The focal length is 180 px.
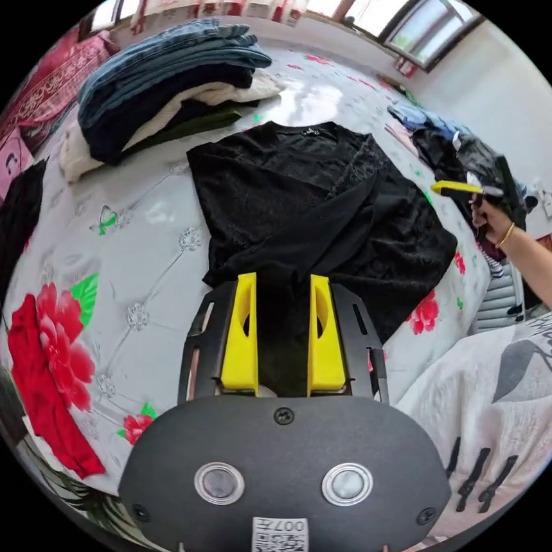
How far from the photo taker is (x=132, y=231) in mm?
214

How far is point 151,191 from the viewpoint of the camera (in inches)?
9.21

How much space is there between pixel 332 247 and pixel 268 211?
0.110 meters

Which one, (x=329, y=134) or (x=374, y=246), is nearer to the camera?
(x=374, y=246)

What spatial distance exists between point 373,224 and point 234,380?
1.070 feet

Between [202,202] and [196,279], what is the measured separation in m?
0.110

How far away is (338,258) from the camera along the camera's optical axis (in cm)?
26.1

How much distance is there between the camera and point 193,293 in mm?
216

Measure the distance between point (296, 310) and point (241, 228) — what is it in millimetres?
133

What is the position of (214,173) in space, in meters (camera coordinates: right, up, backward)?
(-0.100, 0.161, -0.252)

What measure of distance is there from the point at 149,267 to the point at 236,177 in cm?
18.5

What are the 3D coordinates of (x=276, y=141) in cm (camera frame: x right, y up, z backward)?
(-0.4, 26.9, -30.5)

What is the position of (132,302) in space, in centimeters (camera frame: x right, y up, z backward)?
(-19.0, -3.4, -19.5)

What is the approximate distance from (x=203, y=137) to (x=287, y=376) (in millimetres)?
438

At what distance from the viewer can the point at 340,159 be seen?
33.1 cm

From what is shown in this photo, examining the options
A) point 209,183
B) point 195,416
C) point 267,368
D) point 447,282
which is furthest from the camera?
point 447,282

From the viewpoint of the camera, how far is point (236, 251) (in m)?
0.220

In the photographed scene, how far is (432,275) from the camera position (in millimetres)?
293

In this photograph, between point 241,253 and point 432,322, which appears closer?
point 241,253

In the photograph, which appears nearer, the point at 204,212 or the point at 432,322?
the point at 204,212

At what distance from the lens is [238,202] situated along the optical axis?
0.823 ft

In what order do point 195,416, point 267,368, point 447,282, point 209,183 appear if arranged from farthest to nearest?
1. point 447,282
2. point 209,183
3. point 267,368
4. point 195,416

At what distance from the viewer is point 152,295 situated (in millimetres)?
203
